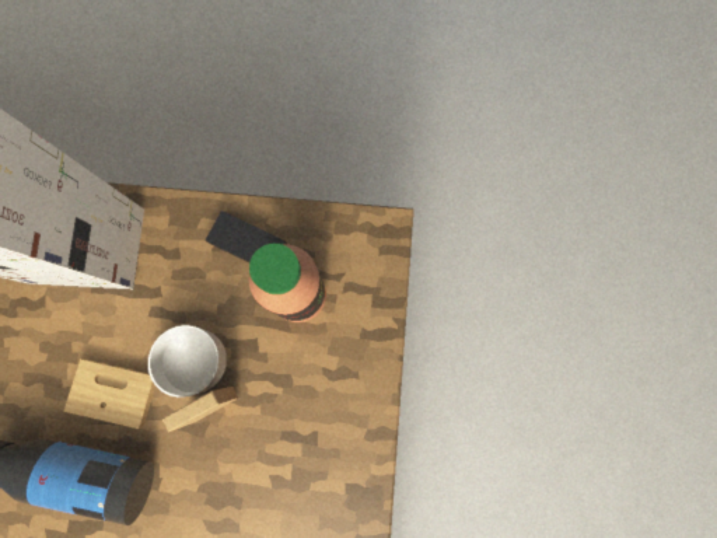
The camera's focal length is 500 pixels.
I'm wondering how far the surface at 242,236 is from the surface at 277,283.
13.7 centimeters
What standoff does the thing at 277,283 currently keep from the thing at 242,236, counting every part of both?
0.6 centimeters
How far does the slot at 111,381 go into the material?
0.4 centimeters
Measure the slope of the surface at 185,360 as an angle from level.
0°
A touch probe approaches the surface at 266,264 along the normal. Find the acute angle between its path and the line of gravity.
0°
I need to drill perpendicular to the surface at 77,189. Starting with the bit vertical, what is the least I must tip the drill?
90°
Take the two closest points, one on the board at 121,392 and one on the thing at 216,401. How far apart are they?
3.4 centimeters
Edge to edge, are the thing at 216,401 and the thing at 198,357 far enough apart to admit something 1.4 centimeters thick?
Nope
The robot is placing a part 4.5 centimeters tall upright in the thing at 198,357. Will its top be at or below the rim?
Nope
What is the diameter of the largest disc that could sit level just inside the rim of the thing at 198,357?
5.2 centimeters
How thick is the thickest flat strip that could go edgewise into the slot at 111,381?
0.9 centimeters
